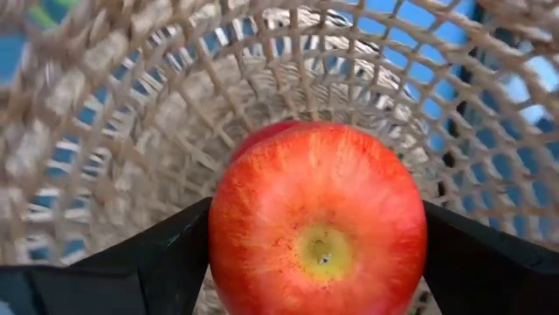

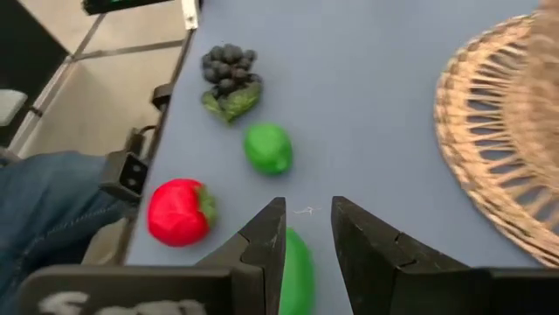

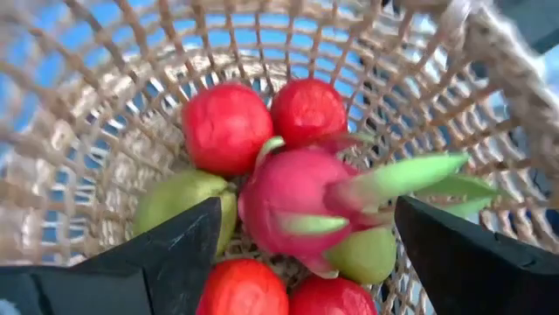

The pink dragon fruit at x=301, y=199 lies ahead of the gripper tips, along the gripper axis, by 81 millimetres.
